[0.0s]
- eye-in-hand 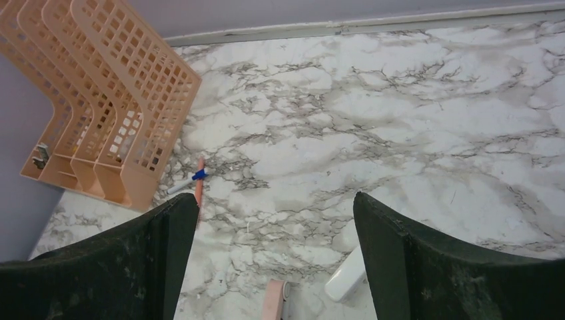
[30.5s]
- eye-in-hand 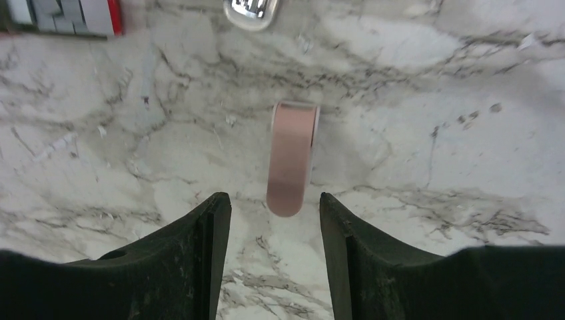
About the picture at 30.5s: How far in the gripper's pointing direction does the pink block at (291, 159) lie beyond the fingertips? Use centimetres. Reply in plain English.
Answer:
About 2.4 cm along the axis.
